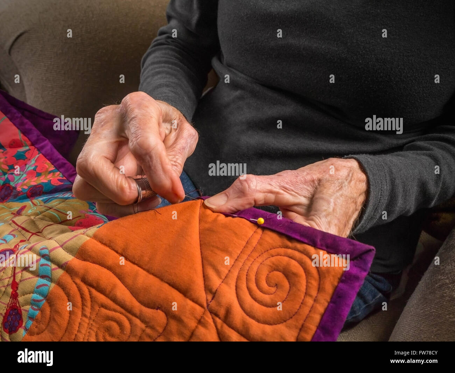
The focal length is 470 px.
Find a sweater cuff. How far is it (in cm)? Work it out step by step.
Position in the image: (373, 192)
Edge pixels: (368, 230), (373, 156)
Span in pixels = sqrt((373 - 368)^2 + (230 - 156)^2) = 74 px
True span: about 6.5 cm
Distance from the camera = focal length * true span / span in pixels = 470 * 6.5 / 74 = 41.3 cm
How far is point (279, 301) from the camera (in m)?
0.342
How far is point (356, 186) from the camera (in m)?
0.408
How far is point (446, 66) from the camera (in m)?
0.441
